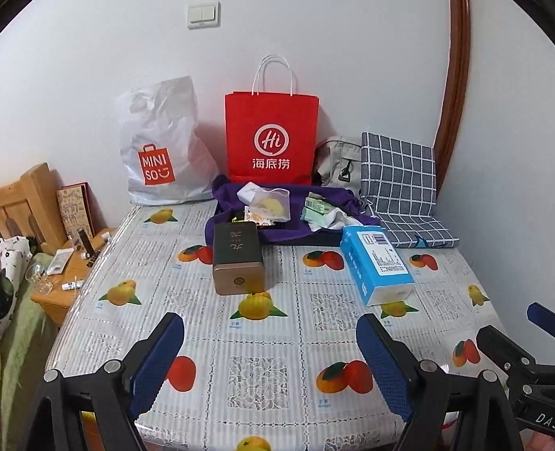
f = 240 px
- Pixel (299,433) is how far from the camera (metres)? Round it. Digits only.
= 0.21
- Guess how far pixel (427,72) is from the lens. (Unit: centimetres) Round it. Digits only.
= 58
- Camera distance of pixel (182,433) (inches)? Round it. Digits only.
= 8
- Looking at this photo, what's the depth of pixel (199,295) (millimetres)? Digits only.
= 381
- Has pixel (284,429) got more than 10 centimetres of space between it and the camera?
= yes
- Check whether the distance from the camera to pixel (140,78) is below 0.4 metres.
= no
